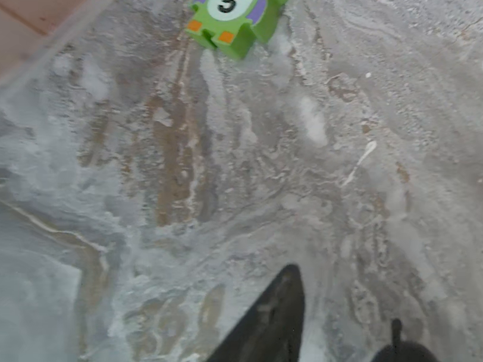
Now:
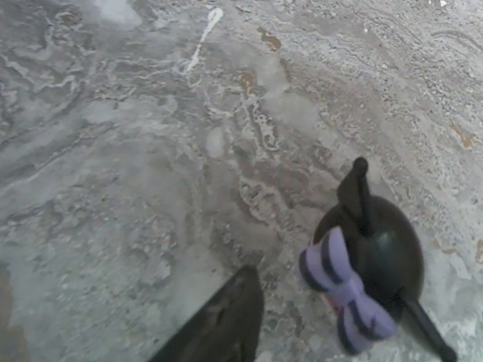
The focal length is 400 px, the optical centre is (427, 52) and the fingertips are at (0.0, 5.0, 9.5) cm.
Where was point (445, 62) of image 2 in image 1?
out of view
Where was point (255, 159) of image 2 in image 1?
[368, 269]
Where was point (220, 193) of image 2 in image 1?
[339, 287]
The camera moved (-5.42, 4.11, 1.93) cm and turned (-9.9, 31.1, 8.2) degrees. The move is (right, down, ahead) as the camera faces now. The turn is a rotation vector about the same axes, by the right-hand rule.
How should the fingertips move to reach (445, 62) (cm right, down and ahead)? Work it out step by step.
In image 1: out of view, so can't triangulate
Depth ≈ 20.0 cm
Right of the camera = (x − centre x) × depth ÷ focal length = (445 − 427) × 20.0 ÷ 400 = 0.9 cm
Down from the camera = (y − centre y) × depth ÷ focal length = (62 − 52) × 20.0 ÷ 400 = 0.5 cm
From the fingertips = (right, down, depth) − fingertips = (0.9, 0.5, 20.0) − (0.0, 5.0, 9.5) = (0.9, -4.5, 10.5) cm
Is that point where the fingertips would close? no
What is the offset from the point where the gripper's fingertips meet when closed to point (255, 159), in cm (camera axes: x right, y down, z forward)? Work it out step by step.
In image 1: (368, 269)
Lens distortion: small
Corrected for the turn = (368, 269) rotated by (9.9, -31.1, -8.2) degrees = (153, 248)
Shift in x = 153 − 255 = -102 px
Pixels from centre = 153 − 427 = -274 px
Depth = (focal length × move right − pixels from centre × move ahead) ÷ shift = (400 × (-5.42) − (-274) × 1.93) ÷ (-102) = (-2168 − (-528.82)) ÷ (-102) = -1639.18 ÷ (-102) = 16.1 cm
Right of the camera ≈ -6.9 cm
Down from the camera ≈ 4.0 cm
From the fingertips = (right, down, depth) − fingertips = (-6.9, 4.0, 16.1) − (0.0, 5.0, 9.5) = (-6.9, -1.0, 6.6) cm
Is that point where the fingertips would close? no
